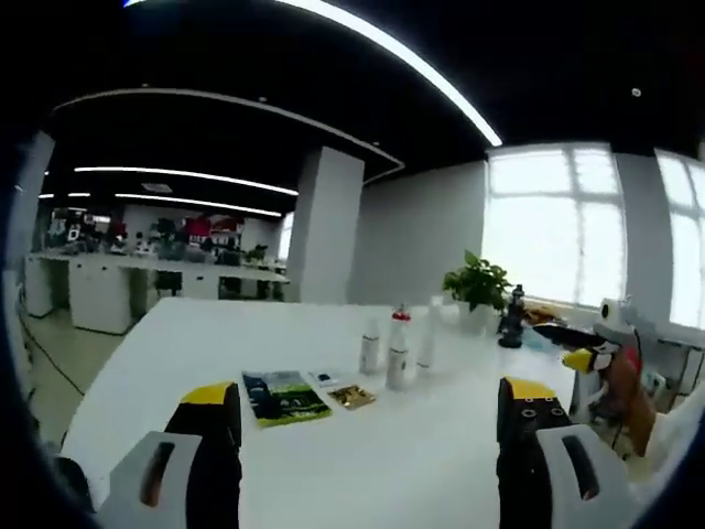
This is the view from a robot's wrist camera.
Query: Is the spot at pixel (x=348, y=228) located more distant from the camera compared to the bench located at (x=365, y=463)?
Result: Yep.
Query: Tell me the distance from the camera to the spot at pixel (x=368, y=278). Give it in meters.
Result: 3.88
Query: Tell me the distance between the bench located at (x=365, y=463) and the spot at pixel (x=289, y=262). Give it in meters.
Result: 3.16
Query: What is the range offset of the spot at pixel (x=324, y=177) behind the spot at pixel (x=258, y=428) (meters)?
Result: 2.61
Query: Which would the camera see as farther away: the spot at pixel (x=289, y=262) or the spot at pixel (x=376, y=398)?
Result: spot at pixel (x=289, y=262)
